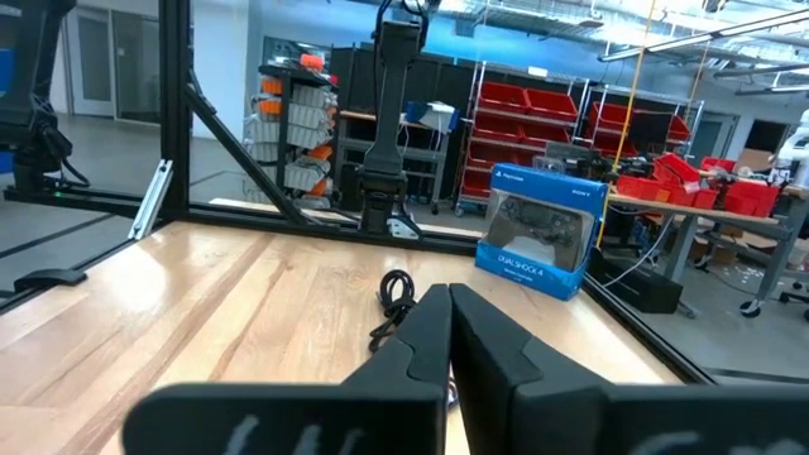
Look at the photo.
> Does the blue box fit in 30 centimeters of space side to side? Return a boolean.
True
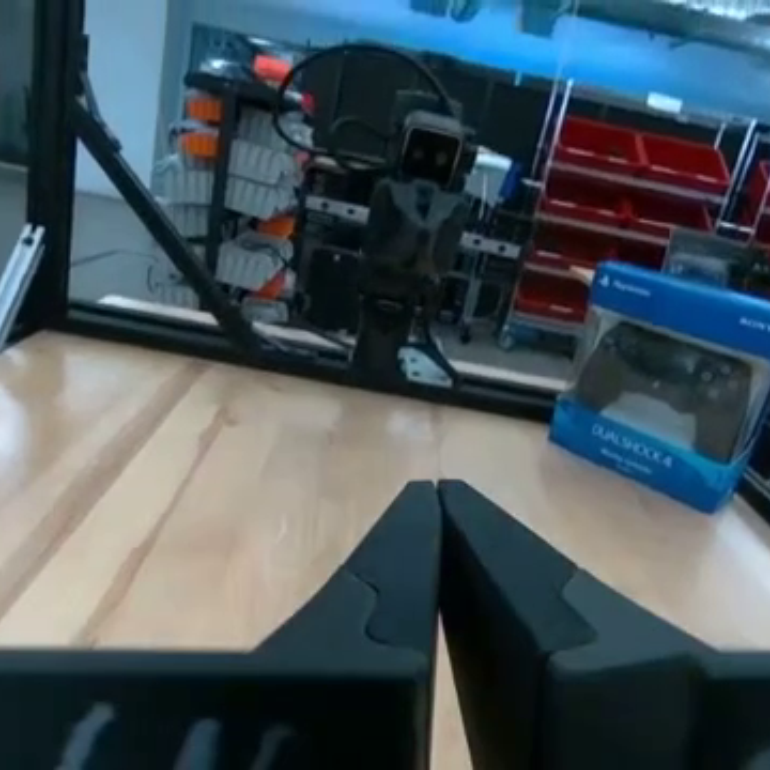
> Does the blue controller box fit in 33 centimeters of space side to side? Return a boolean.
True
